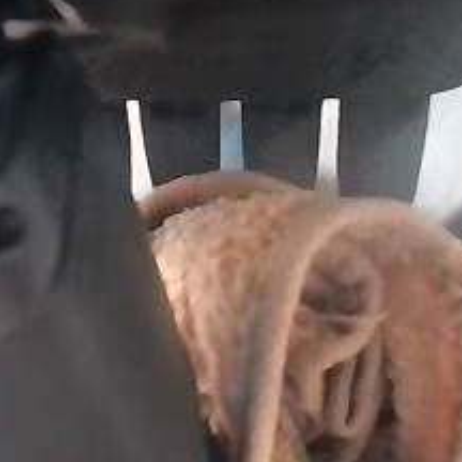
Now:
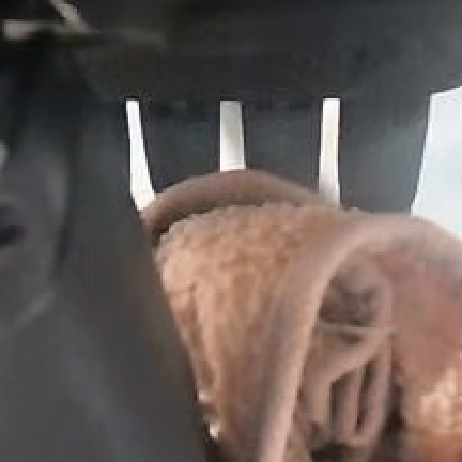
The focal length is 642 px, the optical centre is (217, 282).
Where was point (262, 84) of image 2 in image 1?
on the gripper
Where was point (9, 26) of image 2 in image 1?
on the gripper
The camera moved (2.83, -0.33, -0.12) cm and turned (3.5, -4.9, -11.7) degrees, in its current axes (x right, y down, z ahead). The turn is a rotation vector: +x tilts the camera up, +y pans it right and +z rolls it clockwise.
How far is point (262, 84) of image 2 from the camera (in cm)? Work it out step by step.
In image 1: it moves with the camera, so can't triangulate
Estimated depth ≈ 6.8 cm
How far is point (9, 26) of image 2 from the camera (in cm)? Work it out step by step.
In image 1: it moves with the camera, so can't triangulate
Estimated depth ≈ 5.2 cm
